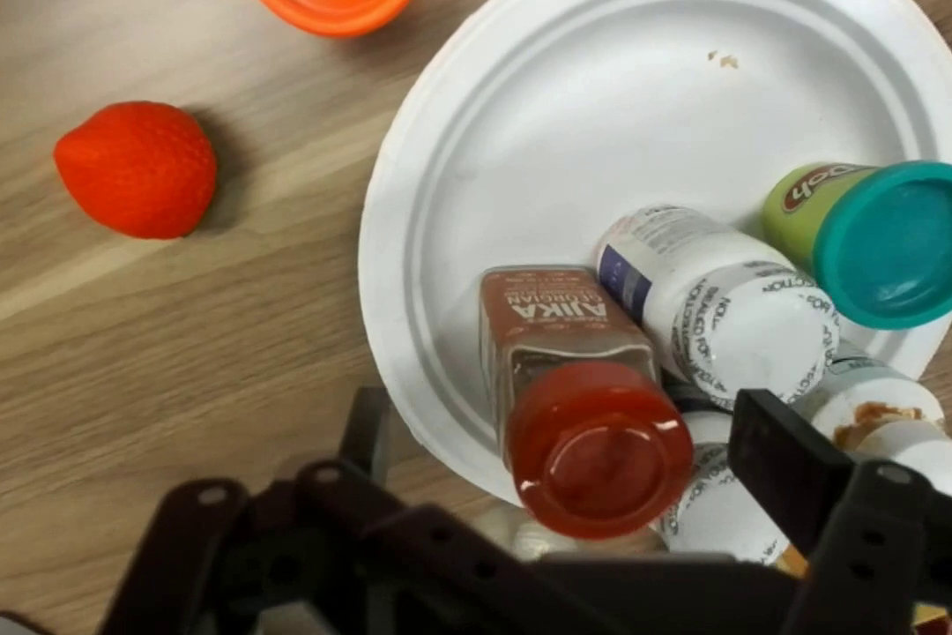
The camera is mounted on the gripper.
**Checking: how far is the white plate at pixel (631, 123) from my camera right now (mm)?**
228 mm

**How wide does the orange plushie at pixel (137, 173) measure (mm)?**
44 mm

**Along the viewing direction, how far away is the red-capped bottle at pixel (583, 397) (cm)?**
14.8 cm

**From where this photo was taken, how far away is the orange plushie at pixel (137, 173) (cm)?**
19.3 cm

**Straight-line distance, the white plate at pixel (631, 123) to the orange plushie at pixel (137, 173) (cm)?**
16.4 cm

